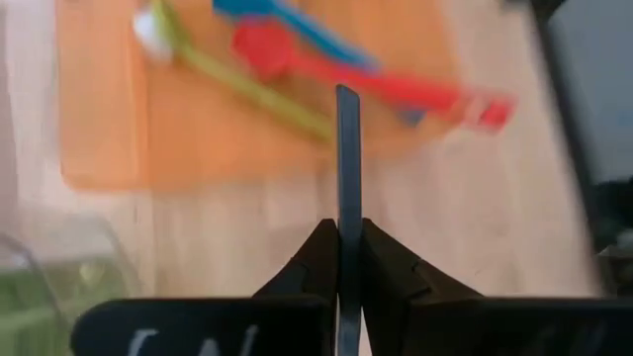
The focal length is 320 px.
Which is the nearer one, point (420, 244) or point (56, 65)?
point (420, 244)

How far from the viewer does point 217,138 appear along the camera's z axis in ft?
0.861

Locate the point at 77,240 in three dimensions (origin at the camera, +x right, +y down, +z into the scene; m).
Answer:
(-0.193, 0.047, 0.253)

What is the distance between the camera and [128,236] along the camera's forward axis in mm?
253

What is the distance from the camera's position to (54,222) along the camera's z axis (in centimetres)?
25.7

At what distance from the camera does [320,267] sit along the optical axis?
0.234 ft

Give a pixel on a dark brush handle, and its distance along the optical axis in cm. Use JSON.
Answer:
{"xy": [346, 159], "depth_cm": 9.3}

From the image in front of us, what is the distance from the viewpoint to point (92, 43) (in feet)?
0.916

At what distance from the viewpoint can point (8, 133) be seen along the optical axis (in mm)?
270

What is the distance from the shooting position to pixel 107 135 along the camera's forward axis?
0.266 metres

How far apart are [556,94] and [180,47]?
12.29 inches

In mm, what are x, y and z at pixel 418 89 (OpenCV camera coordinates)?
(62, -57, 197)

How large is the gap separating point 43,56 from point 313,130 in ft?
0.814

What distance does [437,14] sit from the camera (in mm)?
273

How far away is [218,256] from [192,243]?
23mm

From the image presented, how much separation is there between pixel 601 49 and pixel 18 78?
49.9cm

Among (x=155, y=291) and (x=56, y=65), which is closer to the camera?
(x=155, y=291)
